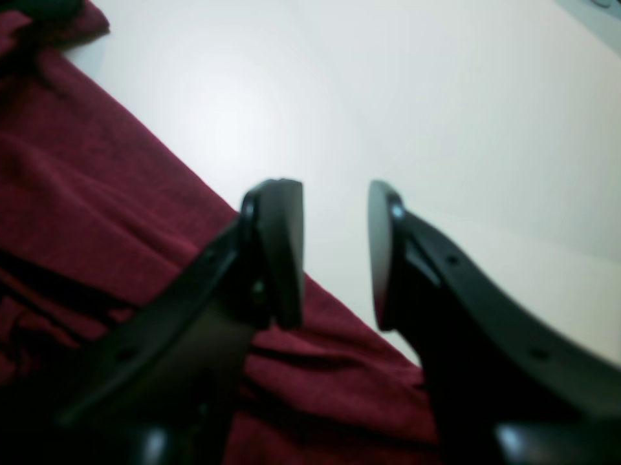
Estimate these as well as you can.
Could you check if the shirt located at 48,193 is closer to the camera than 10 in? Yes.
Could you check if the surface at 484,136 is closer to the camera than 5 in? No.
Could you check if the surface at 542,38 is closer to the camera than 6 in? No.
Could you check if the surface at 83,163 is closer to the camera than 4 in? No.
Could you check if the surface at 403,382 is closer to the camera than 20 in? Yes.
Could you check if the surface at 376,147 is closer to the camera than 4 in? No.
